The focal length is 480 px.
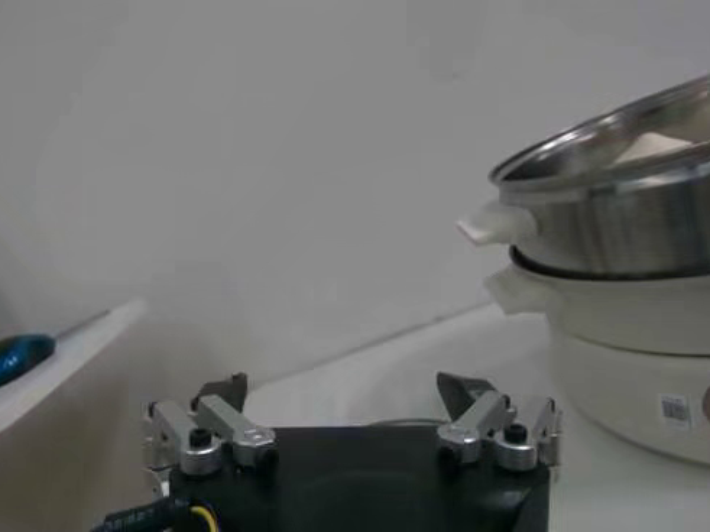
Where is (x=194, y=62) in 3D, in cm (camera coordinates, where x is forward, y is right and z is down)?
(64.6, -22.3, -28.1)

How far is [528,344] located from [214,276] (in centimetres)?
44.6

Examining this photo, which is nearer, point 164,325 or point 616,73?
point 616,73

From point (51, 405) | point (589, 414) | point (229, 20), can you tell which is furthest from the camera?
point (51, 405)

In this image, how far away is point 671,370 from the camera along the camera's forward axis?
0.315 m

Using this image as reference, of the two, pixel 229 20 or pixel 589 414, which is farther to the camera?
pixel 229 20

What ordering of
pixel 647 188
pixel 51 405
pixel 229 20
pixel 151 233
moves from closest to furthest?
pixel 647 188, pixel 229 20, pixel 151 233, pixel 51 405

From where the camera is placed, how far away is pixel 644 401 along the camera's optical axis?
337 mm

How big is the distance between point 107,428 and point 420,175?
662 millimetres

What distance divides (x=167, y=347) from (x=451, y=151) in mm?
528

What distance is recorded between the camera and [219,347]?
2.443 ft

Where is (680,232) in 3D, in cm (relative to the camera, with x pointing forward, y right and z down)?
(28.1, 18.0, -1.9)

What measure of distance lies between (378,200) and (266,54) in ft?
0.828

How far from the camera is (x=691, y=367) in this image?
1.009 feet

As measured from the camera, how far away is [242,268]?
28.09 inches

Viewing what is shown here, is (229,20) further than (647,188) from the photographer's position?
Yes

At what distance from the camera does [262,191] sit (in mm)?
688

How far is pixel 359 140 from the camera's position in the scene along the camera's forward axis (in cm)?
67.6

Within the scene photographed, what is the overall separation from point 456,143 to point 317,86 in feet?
0.684

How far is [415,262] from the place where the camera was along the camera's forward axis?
719 mm

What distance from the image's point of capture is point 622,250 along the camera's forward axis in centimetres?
30.6

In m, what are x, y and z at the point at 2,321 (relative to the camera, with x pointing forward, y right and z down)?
(0.722, -0.574, 0.090)

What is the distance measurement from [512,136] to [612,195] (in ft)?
1.357
